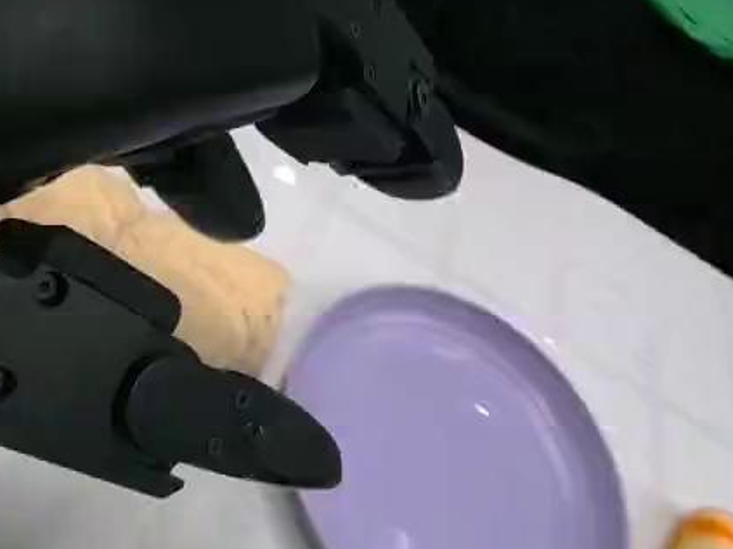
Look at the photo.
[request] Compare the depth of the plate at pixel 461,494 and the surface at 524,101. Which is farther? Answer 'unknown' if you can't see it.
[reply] the surface at 524,101
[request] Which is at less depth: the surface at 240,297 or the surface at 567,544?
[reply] the surface at 240,297
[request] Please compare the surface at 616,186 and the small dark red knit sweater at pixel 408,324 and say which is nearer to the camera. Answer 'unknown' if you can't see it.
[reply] unknown
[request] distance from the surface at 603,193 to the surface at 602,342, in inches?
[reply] around 18.3 inches
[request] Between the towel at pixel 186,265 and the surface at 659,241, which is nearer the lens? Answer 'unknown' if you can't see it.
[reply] the towel at pixel 186,265
